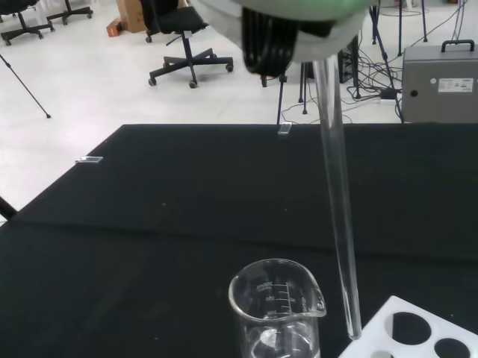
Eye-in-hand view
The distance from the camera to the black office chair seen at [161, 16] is 316.7 cm.
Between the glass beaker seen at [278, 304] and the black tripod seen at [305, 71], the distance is 243.9 cm.
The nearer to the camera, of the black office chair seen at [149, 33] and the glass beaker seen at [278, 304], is the glass beaker.
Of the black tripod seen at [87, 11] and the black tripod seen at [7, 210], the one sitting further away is the black tripod seen at [87, 11].
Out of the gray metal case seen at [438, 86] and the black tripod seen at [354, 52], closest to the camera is the gray metal case.
